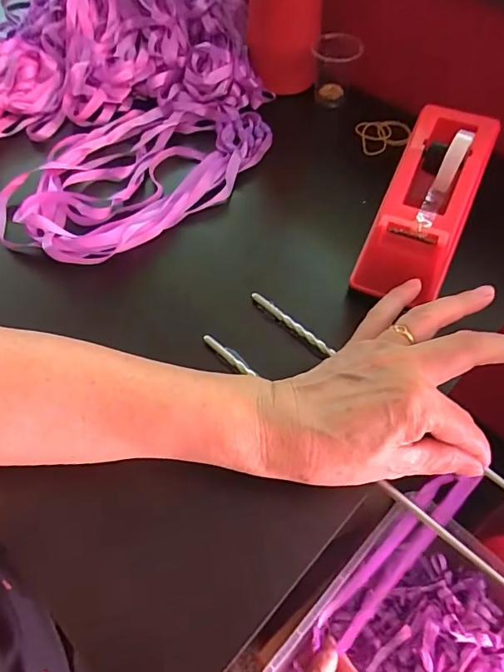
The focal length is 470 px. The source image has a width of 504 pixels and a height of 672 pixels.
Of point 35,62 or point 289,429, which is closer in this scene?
point 289,429

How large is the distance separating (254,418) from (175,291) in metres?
0.19

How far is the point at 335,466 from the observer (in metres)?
0.24

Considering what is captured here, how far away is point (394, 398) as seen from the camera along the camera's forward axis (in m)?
0.23

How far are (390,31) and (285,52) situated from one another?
0.364 ft

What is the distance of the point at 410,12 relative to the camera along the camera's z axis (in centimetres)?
45.4

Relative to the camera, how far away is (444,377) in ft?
0.84

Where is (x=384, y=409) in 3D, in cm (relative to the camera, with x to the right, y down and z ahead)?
(6.6, 3.7, 23.3)

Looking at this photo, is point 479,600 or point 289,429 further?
point 479,600

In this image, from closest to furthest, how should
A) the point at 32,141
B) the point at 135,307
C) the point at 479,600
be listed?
the point at 135,307 < the point at 32,141 < the point at 479,600

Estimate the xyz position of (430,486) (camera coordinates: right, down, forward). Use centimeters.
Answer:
(12.0, 10.1, 31.3)

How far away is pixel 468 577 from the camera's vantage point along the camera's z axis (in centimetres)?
59.7

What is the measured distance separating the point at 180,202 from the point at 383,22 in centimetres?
29.0

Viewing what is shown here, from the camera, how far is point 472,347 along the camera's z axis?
0.26m

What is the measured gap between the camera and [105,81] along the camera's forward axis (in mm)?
470

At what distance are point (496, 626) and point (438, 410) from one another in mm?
501

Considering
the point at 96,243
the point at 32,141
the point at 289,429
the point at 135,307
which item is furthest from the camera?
the point at 32,141

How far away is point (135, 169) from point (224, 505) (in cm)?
30.6

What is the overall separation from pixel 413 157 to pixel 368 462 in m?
0.23

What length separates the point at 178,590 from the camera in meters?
0.35

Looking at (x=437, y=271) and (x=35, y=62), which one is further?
(x=35, y=62)

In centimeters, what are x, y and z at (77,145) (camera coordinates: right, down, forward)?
(-16.4, -18.0, 44.0)

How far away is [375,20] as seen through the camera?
47.2 cm
